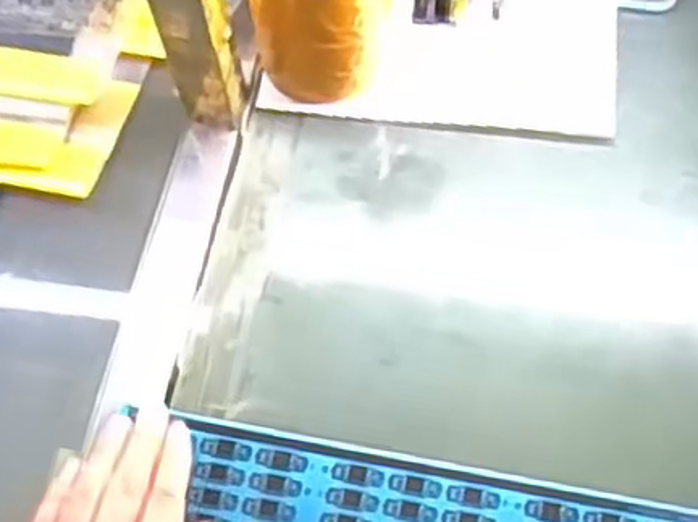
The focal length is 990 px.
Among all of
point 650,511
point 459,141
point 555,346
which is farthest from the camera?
point 459,141

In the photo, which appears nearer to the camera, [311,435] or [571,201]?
[311,435]

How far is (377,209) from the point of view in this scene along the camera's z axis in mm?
561

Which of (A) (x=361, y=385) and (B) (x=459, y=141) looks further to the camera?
(B) (x=459, y=141)

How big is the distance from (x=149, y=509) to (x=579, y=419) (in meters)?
0.213

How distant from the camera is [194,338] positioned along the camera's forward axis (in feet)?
1.735

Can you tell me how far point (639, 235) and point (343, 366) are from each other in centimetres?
17.7

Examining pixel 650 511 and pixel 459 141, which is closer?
pixel 650 511

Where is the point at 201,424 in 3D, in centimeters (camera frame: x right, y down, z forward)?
(-7.2, 8.0, 50.1)

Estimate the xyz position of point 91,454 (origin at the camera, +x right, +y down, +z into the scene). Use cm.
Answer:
(-12.0, 9.1, 48.4)

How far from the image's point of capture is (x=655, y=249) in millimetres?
530

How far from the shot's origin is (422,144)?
1.892ft

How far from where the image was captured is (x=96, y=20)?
2.017 feet

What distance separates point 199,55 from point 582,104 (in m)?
0.227

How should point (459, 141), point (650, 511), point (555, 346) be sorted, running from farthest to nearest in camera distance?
point (459, 141) > point (555, 346) > point (650, 511)

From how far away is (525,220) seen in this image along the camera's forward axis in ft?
1.798

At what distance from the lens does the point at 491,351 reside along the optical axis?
51.9cm

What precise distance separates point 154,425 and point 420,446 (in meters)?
0.131

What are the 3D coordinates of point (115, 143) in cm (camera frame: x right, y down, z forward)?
(-13.5, -6.9, 58.9)

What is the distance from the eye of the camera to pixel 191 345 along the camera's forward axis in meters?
0.527

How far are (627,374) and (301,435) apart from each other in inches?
6.68

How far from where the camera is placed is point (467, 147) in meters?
0.573

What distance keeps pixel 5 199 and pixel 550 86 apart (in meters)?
0.322
